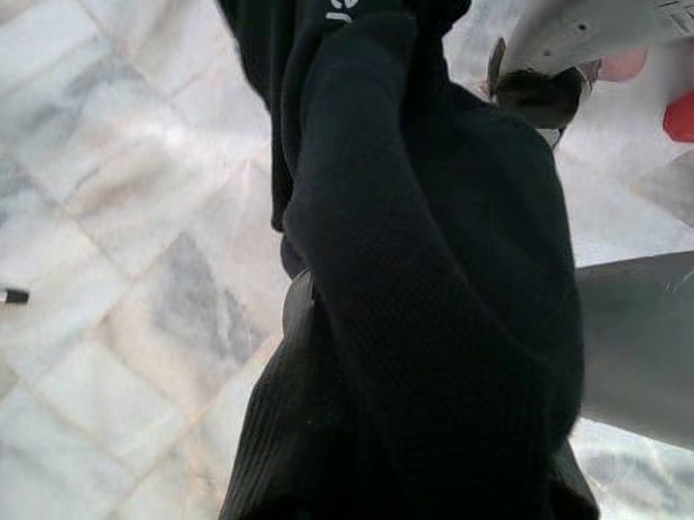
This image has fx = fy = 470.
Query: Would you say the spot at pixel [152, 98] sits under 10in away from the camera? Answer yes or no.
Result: no
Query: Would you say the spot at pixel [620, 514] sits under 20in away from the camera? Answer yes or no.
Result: no
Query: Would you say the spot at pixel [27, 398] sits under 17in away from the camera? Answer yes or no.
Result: no
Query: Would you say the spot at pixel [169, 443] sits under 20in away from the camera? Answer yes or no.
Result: no
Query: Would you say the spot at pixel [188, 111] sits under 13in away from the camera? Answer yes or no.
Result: no
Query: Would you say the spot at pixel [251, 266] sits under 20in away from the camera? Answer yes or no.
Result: no
